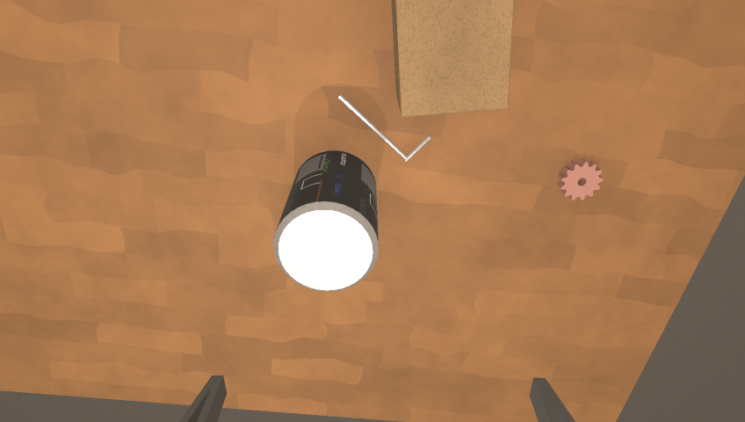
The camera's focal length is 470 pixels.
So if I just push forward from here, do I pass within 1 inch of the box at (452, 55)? No
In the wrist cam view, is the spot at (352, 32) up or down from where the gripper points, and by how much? Up 2.5 inches
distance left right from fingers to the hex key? Right 0.1 inches
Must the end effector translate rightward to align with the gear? Yes
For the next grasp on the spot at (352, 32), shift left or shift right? Left
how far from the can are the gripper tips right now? 7.4 inches
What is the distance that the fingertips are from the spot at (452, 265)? 13.3 inches
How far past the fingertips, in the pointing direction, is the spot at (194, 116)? 11.3 inches
